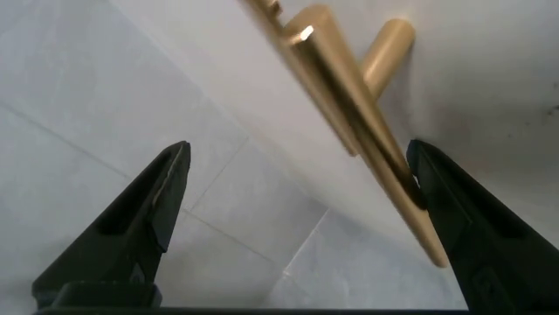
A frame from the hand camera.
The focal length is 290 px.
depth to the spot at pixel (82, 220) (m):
0.492
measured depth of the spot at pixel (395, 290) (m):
0.637
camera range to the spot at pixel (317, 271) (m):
0.773
